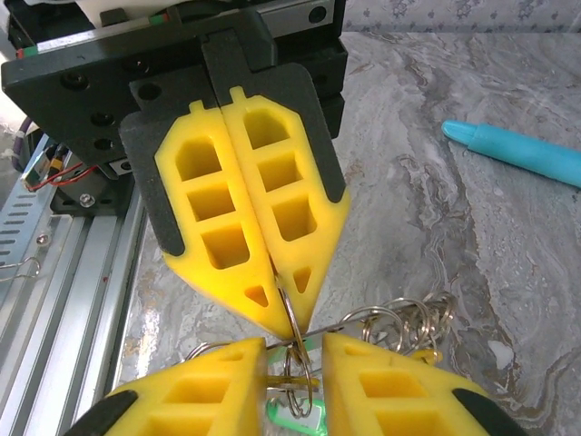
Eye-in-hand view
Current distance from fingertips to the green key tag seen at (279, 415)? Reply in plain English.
Distance from the fingertips to the green key tag seen at (279, 415): 168 millimetres.
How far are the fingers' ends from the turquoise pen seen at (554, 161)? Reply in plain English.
The distance separating the turquoise pen seen at (554, 161) from the fingertips is 402 millimetres.
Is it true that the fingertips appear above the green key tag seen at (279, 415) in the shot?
Yes.
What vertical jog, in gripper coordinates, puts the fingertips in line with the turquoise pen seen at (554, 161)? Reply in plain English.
The up/down offset of the turquoise pen seen at (554, 161) from the tool axis, in the gripper's frame, is 31 millimetres down.
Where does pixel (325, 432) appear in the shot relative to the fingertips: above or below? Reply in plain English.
In the shot, pixel (325, 432) is below the fingertips.
